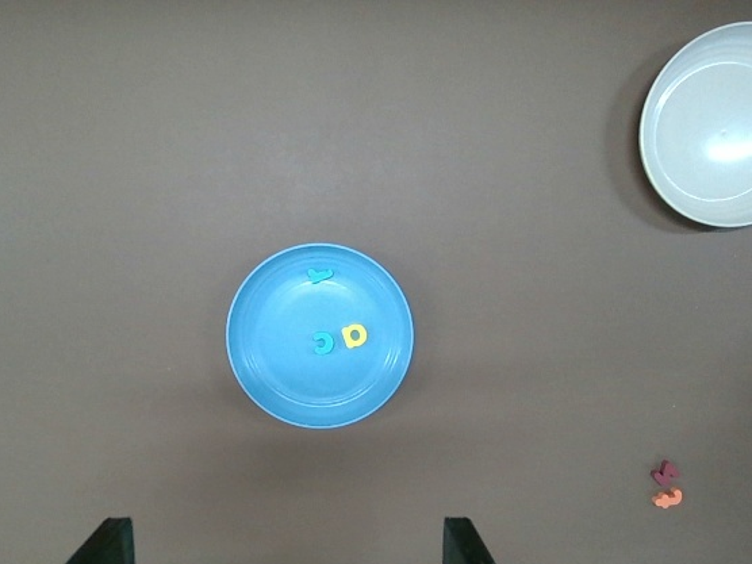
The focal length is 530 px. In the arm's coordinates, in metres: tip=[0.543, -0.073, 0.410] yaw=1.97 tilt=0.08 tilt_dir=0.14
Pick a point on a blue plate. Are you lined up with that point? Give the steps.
Blue plate: at (321, 334)
Going straight down, the gripper lands at: (321, 327)
Offset right in the image ≈ 0.000 m
Offset up in the image ≈ -0.008 m
Image right, in the arm's axes = (cos(yaw), sin(yaw)) = (cos(1.97), sin(1.97)) = (-0.389, 0.921)
Image up, in the arm's axes = (-sin(yaw), cos(yaw)) = (-0.921, -0.389)
Move = offset right × image right + offset up × image up = 0.000 × (-0.389, 0.921) + (-0.008) × (-0.921, -0.389) = (0.007, 0.003) m
New position = tip + move = (0.543, -0.073) + (0.007, 0.003) = (0.550, -0.070) m
Distance to move = √(0.007² + 0.003²) = 0.008 m
Lined up (within 0.02 m)? 0.008 < 0.02, so yes
